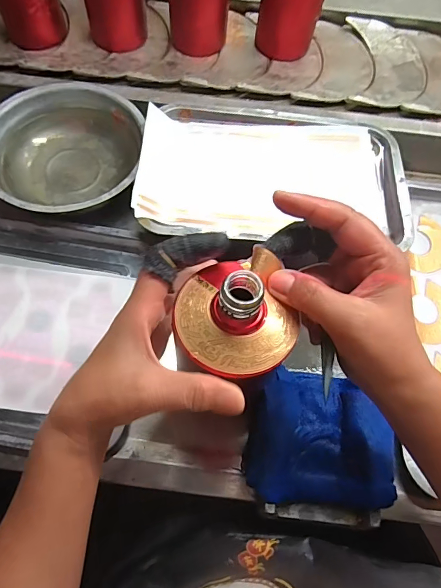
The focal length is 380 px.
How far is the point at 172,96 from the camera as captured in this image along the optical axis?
0.533 meters

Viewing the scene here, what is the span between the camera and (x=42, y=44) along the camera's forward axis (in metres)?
0.572

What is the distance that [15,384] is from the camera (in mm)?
379

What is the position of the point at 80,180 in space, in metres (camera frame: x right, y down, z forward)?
(-0.183, -0.145, 0.504)

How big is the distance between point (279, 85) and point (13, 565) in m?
0.610

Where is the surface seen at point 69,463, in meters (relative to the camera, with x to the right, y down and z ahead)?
(-0.097, 0.108, 0.230)

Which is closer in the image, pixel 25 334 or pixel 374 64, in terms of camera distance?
pixel 25 334

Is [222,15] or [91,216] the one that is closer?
[91,216]

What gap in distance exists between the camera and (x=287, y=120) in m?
0.512

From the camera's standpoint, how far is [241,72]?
58.3 cm

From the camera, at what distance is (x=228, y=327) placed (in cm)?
23.7

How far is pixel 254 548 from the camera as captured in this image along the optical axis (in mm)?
301

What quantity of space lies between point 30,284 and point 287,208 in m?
0.324

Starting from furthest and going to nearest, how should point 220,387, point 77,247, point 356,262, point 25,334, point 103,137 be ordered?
1. point 103,137
2. point 77,247
3. point 25,334
4. point 356,262
5. point 220,387

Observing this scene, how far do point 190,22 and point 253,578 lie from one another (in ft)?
2.177

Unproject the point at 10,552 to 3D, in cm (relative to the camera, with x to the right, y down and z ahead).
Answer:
(-13.5, 16.7, 22.6)

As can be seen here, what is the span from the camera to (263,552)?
0.298 meters

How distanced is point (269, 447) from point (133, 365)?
177mm

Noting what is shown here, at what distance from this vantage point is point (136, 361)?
9.01 inches

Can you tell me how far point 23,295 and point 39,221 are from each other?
92 mm

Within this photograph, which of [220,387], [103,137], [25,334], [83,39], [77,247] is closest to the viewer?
[220,387]

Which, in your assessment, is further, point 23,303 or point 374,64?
point 374,64

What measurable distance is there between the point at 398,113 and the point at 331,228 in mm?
418
